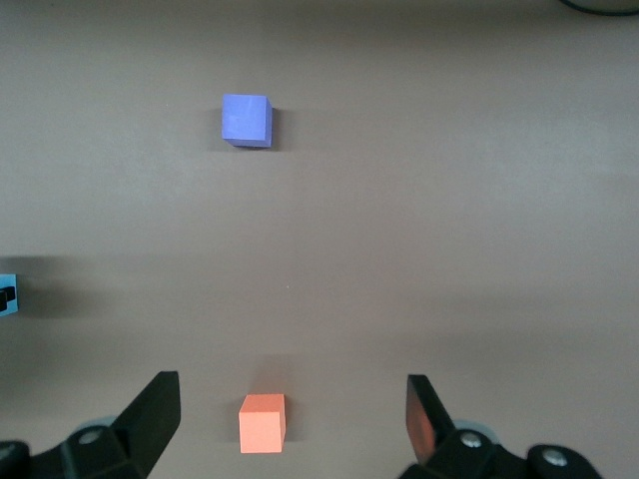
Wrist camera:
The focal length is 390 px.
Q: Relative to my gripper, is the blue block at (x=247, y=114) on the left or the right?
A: Left
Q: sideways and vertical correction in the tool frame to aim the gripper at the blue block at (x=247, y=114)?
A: Left 8.8 cm; up 19.0 cm
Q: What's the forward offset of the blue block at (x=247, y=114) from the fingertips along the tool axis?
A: About 38.9 cm
